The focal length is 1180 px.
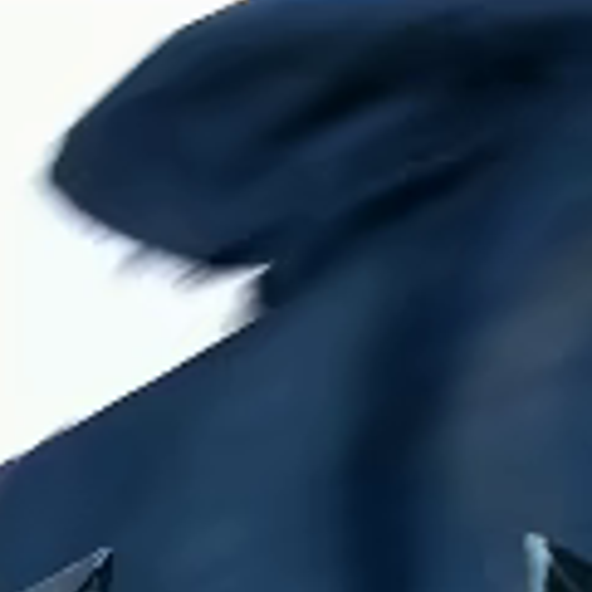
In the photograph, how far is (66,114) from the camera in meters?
0.311

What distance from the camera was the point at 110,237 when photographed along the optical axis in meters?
0.311

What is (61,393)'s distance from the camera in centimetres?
31.0

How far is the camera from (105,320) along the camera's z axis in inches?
12.23

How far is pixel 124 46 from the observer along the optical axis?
0.313m

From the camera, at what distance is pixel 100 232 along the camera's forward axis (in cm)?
31.1

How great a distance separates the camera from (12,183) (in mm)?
310

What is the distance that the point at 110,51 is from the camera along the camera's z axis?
31.3cm
